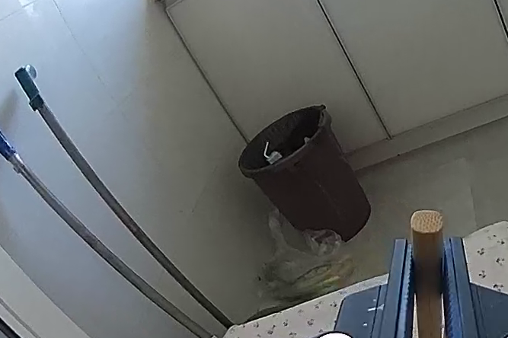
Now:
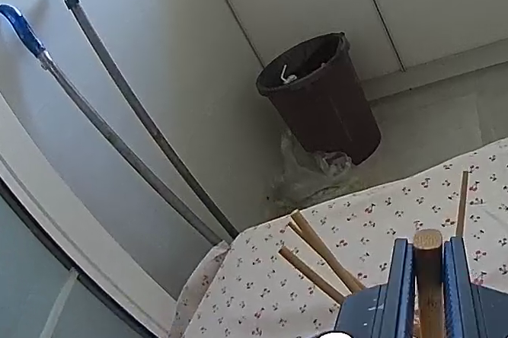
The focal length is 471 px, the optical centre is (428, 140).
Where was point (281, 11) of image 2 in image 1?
[260, 86]
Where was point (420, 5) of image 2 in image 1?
[401, 71]
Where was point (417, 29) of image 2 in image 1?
[401, 96]
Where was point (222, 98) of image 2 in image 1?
[206, 180]
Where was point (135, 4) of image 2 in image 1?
[107, 92]
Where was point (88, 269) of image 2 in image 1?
out of view
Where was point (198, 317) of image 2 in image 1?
out of view
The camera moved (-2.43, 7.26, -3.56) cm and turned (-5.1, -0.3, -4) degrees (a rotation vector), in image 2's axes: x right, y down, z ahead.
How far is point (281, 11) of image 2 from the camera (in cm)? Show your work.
In image 1: (260, 86)
Lens distortion: too large to triangulate
Estimated depth ≈ 123.4 cm
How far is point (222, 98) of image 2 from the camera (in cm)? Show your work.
In image 1: (206, 180)
Lens distortion: too large to triangulate
Estimated depth ≈ 111.2 cm
